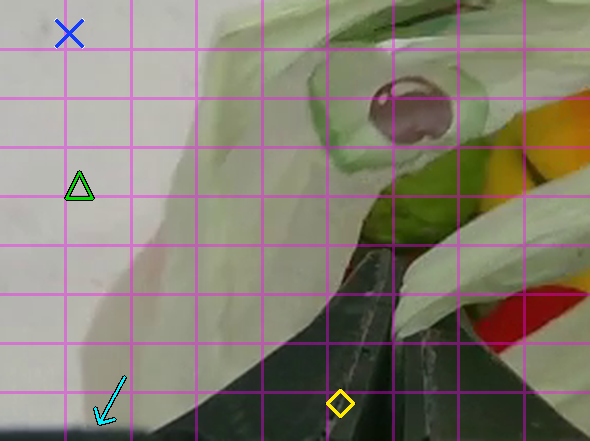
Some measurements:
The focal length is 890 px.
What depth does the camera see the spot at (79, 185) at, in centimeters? 45.2 cm, roughly.
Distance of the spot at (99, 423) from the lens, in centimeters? About 40.9 cm.
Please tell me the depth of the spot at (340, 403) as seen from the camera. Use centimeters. Close to 8.8 cm.
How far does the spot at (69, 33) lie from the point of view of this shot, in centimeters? The depth is 48.3 cm.
